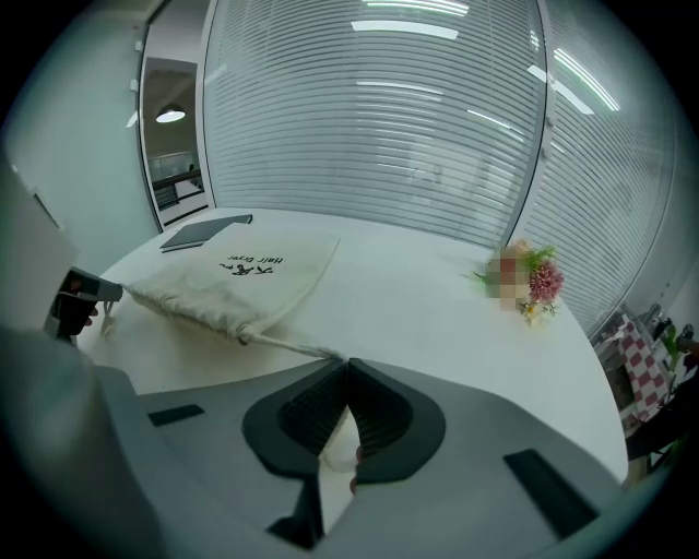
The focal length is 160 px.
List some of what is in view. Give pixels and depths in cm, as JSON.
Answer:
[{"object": "bag", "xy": [236, 277], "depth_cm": 18.7}]

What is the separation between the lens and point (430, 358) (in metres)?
0.146

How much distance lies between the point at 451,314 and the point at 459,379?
87mm

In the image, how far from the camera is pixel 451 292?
23.0 cm

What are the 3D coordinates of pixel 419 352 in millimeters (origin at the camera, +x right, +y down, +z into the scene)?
(71, 74, 152)

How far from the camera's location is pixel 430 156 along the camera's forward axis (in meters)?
0.327

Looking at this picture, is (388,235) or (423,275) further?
(388,235)

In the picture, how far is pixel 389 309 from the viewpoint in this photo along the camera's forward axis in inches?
7.69

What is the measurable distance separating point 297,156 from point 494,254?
546 millimetres

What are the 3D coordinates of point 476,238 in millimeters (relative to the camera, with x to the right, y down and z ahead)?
(372, -122, 405)

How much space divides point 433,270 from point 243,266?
30.5 centimetres

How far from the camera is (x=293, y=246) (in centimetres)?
27.5

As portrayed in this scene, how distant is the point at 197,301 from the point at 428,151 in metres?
0.530

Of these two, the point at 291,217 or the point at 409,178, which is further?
the point at 291,217

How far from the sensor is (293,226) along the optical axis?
383 mm

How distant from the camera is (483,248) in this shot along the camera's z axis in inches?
15.51

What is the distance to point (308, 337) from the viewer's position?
15.6cm

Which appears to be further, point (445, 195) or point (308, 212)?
point (308, 212)
